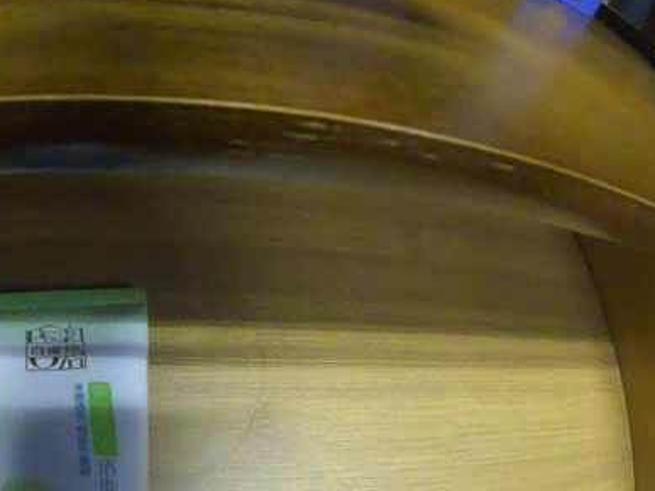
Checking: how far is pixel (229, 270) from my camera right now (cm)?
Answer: about 18 cm
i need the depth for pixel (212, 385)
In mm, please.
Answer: about 154 mm
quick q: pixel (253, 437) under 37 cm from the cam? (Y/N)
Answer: Y
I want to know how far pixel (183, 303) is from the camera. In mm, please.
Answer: about 164 mm
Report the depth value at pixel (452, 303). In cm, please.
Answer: about 21 cm
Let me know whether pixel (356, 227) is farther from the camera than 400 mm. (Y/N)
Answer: N
